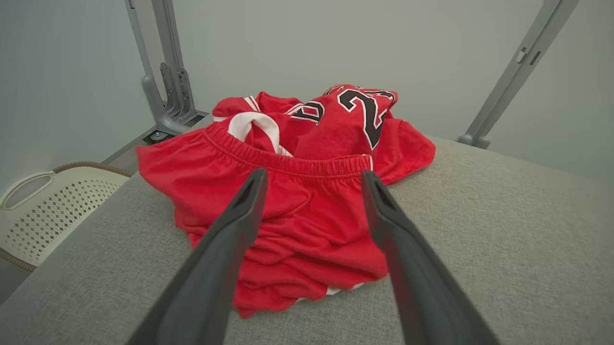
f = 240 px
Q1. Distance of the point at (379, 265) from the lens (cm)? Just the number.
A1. 16.1

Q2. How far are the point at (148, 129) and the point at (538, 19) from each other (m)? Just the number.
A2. 1.001

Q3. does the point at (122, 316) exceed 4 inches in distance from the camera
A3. yes

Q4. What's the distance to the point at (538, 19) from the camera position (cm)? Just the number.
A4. 46.5

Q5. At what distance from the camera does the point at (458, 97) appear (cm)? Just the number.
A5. 60.6

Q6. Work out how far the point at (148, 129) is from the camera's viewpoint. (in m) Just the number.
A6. 0.678

